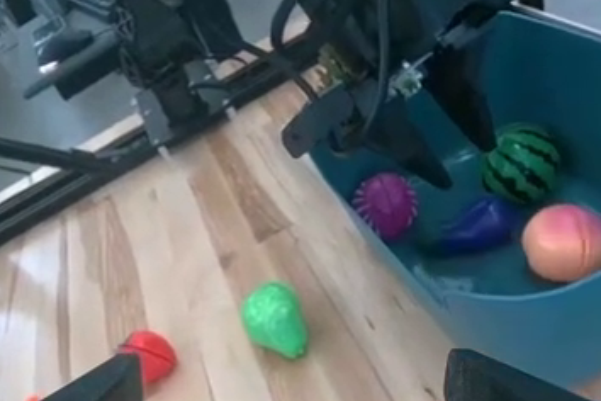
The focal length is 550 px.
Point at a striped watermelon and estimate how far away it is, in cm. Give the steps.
Location: (522, 162)
Opposite edges: (517, 201), (525, 125)
Size in pixels = sqrt((525 - 517)**2 + (201 - 125)**2) = 76 px
Actual size ~ 6.0 cm
Depth = focal length * actual size / size in pixels = 550 * 6.0 / 76 = 43.4 cm
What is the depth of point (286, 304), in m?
0.419
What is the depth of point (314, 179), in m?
0.576
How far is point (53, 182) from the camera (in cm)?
80.2
